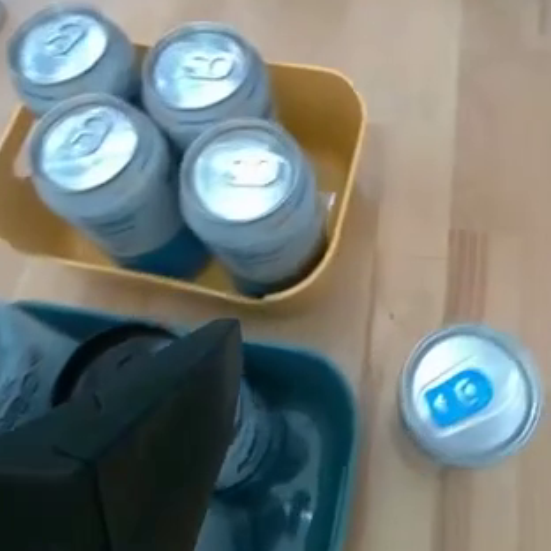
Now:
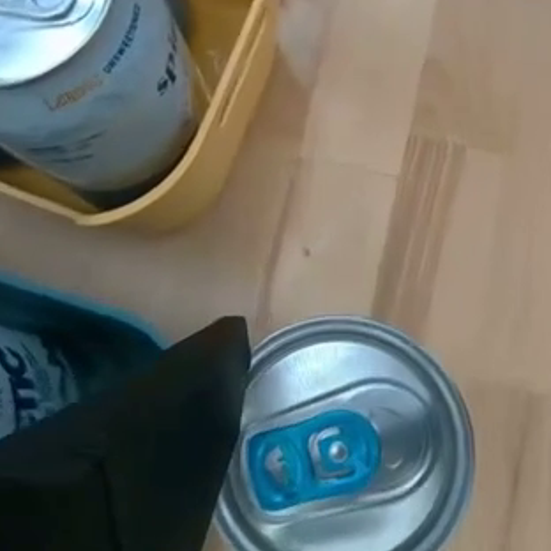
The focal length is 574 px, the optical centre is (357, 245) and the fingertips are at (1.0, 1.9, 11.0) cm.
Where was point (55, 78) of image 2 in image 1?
[272, 216]
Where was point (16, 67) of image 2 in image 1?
[251, 212]
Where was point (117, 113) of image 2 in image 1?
[294, 233]
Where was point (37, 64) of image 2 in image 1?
[263, 209]
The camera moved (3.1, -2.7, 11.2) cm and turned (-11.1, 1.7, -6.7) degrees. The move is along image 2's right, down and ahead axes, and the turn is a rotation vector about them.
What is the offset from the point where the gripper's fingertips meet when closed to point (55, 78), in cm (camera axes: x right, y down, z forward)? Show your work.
In image 1: (272, 216)
Lens distortion: small
Corrected for the turn = (272, 216) rotated by (11.1, -1.7, 6.7) degrees = (262, 91)
Disparity in x = 262 - 55 = 207 px
Pixels from centre = 262 - 357 = -95 px
Depth = (focal length · move right - pixels from centre · move ahead) / disparity = (574 · 3.1 - (-95) · 11.2) / 207 = (1779.4 - (-1064)) / 207 = 2843.4 / 207 = 13.7 cm
Right of the camera = (x - centre x) · depth / focal length = (55 - 357) · 13.7 / 574 = -7.2 cm
Down from the camera = (y - centre y) · depth / focal length = (78 - 245) · 13.7 / 574 = -4.0 cm
Offset = (right, down, depth) - fingertips = (-7.2, -4.0, 13.7) - (1.0, 1.9, 11.0) = (-8.2, -5.9, 2.7) cm
Between the fingers? no
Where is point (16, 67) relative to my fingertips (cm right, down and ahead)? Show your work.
In image 1: (251, 212)
Lens distortion: small
Corrected for the turn = (251, 212) rotated by (11.1, -1.7, 6.7) degrees = (241, 84)
Disparity in x = 241 - 16 = 225 px
Pixels from centre = 241 - 357 = -116 px
Depth = (focal length · move right - pixels from centre · move ahead) / disparity = (574 · 3.1 - (-116) · 11.2) / 225 = (1779.4 - (-1299.2)) / 225 = 3078.6 / 225 = 13.7 cm
Right of the camera = (x - centre x) · depth / focal length = (16 - 357) · 13.7 / 574 = -8.1 cm
Down from the camera = (y - centre y) · depth / focal length = (67 - 245) · 13.7 / 574 = -4.2 cm
Offset = (right, down, depth) - fingertips = (-8.1, -4.2, 13.7) - (1.0, 1.9, 11.0) = (-9.1, -6.1, 2.7) cm
Between the fingers? no
